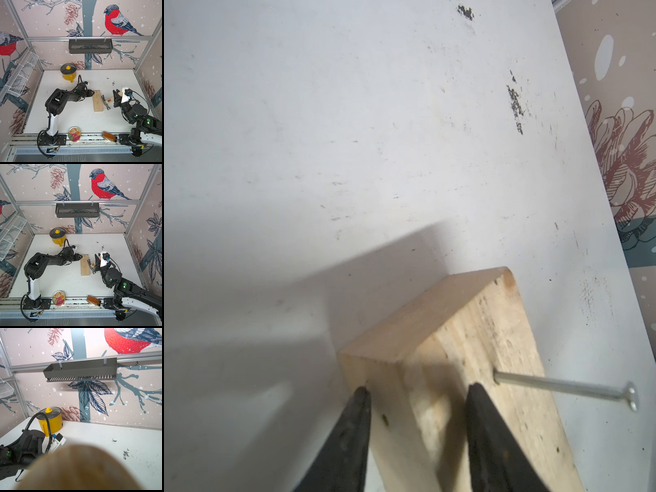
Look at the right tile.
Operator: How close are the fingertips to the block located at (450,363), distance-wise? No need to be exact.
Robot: ~2 cm.
